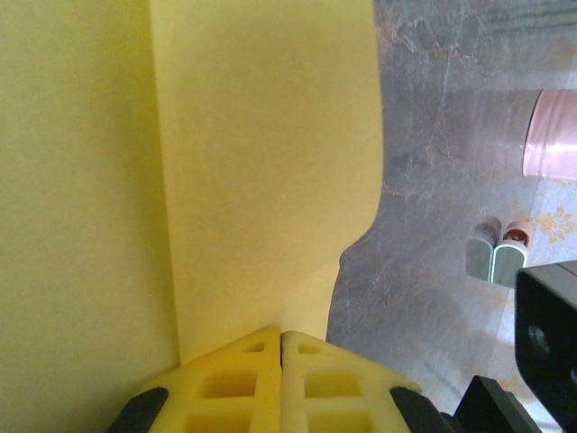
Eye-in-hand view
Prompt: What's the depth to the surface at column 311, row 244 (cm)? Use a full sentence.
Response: Along the camera's viewing axis, the surface at column 311, row 244 is 9.7 cm out.

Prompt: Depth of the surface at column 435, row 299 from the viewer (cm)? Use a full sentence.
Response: Measured from the camera, the surface at column 435, row 299 is 21.5 cm away.

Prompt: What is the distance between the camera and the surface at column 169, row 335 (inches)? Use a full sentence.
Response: The depth of the surface at column 169, row 335 is 2.7 in.

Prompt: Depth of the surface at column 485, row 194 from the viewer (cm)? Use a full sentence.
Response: Measured from the camera, the surface at column 485, row 194 is 26.0 cm away.

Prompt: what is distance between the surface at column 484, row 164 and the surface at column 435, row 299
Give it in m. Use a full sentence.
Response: From the surface at column 484, row 164 to the surface at column 435, row 299 it is 0.098 m.

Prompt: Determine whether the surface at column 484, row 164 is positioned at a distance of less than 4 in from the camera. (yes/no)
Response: no

